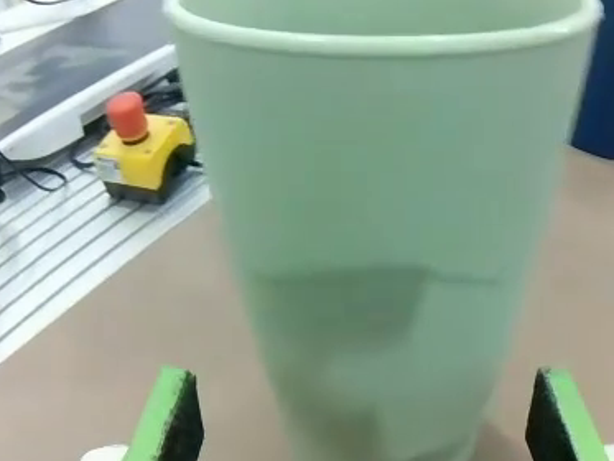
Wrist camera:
The tumbler located at (384,209) or pixel (427,453), which one's closer? Reply in plain English.
Answer:
I'd say the tumbler located at (384,209).
distance camera pixel (27,170)
Roughly is fine. Reply in plain English.
Answer:
Roughly 27 in.
Please tell me the depth of pixel (134,2) as seen from the camera. Roughly is fine. Reply in plain English.
Answer:
Pixel (134,2) sits about 42 in away.
Can you tell how far pixel (476,270) is from the camera? Roughly is fine. Reply in plain English.
Answer:
Pixel (476,270) sits about 4 in away.
From where the camera is, is pixel (325,321) the more distant one compared to pixel (496,404)? Yes or no?
Answer:
No.
How far are the tumbler located at (384,209) and pixel (427,453) from each other? Roughly is fine. Reply in plain English.
Answer:
Roughly 3 in.
Say the depth of pixel (246,172). Roughly is fine. Reply in plain English.
Answer:
It's 4 in away.
